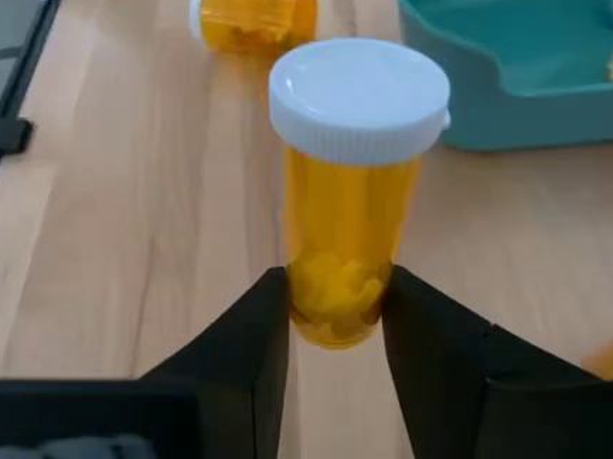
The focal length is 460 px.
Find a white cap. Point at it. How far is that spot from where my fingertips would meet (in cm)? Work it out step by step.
Where the fingertips would meet: at (332, 284), depth ≈ 10.9 cm
White cap: at (360, 91), depth ≈ 6.4 cm
Ahead = object depth − fingertip depth = 6.4 − 10.9 = -4.5 cm
Right of the fingertips ≈ 0.0 cm
Down from the fingertips ≈ -3.5 cm
Straight-line distance = √(ahead² + right² + down²) = √((-4.5)² + 0.0² + (-3.5)²) = 5.7 cm
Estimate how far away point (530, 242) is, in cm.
19.4
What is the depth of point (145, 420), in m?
0.04
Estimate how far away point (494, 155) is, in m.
0.22
